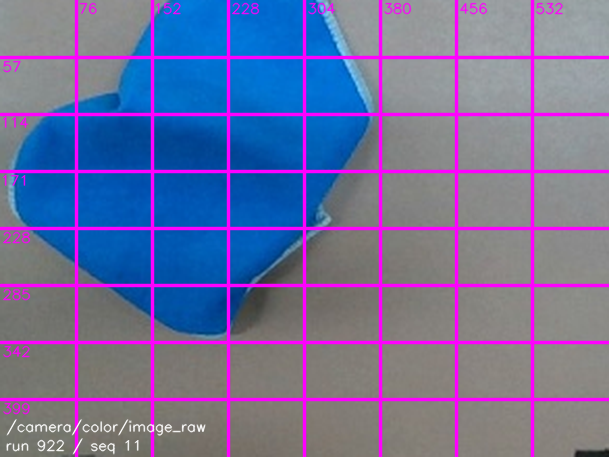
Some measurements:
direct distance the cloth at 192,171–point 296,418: 169 mm
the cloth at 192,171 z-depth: 476 mm
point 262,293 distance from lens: 508 mm
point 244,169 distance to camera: 470 mm
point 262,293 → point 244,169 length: 84 mm
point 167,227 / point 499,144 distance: 205 mm
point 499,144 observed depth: 467 mm
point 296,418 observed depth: 518 mm
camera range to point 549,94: 457 mm
